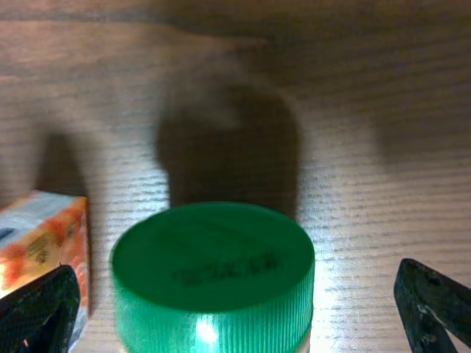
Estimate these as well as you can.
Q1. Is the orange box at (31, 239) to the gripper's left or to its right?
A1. left

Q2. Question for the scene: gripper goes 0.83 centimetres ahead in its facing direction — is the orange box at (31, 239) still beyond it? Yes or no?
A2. yes

